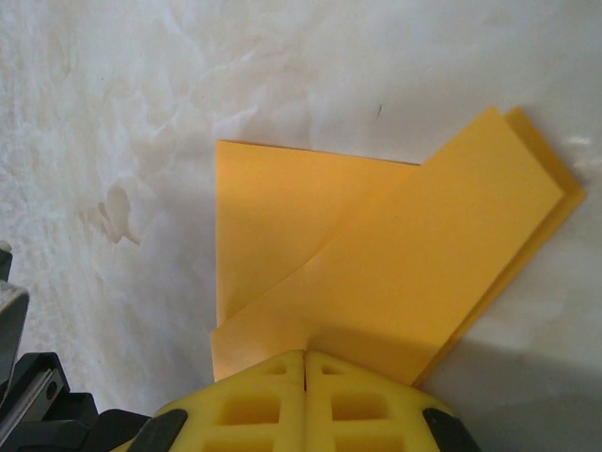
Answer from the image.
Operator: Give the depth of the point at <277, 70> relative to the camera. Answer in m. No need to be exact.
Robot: 0.08 m
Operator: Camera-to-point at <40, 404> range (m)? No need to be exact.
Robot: 0.12 m
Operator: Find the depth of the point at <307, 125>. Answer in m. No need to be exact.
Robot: 0.08 m
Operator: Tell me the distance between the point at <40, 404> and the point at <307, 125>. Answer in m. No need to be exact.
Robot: 0.13 m
